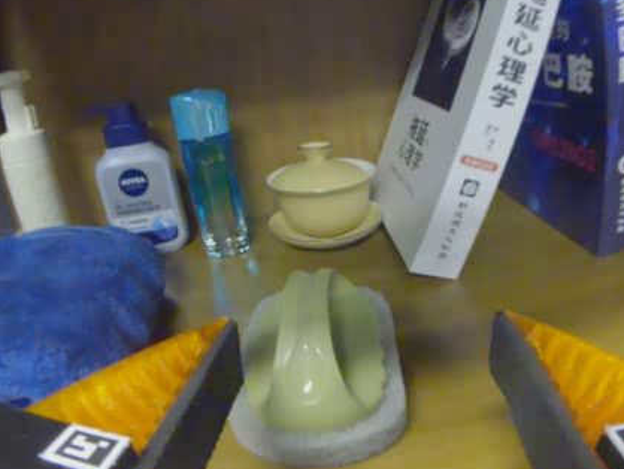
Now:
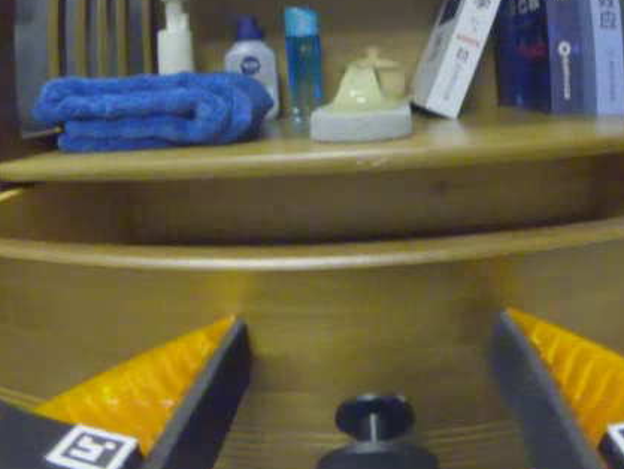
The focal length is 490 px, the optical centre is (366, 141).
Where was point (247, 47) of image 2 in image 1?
[124, 154]
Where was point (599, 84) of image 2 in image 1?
out of view
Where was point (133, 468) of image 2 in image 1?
on the gripper
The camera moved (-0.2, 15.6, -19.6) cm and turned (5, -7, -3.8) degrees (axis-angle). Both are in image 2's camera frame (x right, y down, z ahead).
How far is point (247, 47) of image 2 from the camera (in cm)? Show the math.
Same point in image 1: (124, 154)
Lens distortion: too large to triangulate
Depth ≈ 54.4 cm
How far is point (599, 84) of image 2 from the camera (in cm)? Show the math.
Same point in image 1: out of view, so can't triangulate
Depth ≈ 42.5 cm
